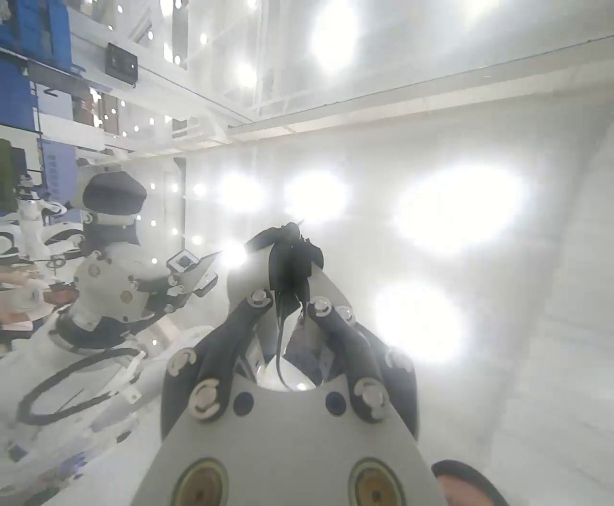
Is the strap at 287,268 nearer to the camera than the surface at 370,47, or the other way round? strap at 287,268
How far from the camera would you say the surface at 496,348 is? (in meters) Just the number. 1.92
Does the surface at 411,318 lie beyond 5 m of the camera? True or false? false
What is the depth value of the surface at 175,244? (in meters) Just the number. 5.67
Determine whether the surface at 264,313 is positioned farther from the camera than the surface at 429,113. True or false? false
